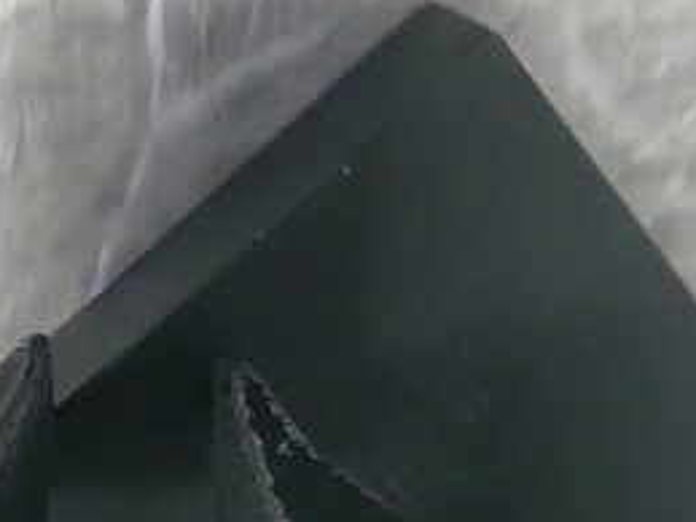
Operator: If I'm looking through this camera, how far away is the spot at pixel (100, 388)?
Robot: 0.146 m
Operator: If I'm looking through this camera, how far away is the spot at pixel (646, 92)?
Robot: 0.180 m
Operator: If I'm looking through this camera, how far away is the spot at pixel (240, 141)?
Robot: 0.164 m
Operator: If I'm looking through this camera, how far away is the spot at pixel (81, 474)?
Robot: 0.152 m
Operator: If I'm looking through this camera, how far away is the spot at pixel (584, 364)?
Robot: 0.167 m
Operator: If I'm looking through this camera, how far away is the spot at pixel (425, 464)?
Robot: 0.166 m
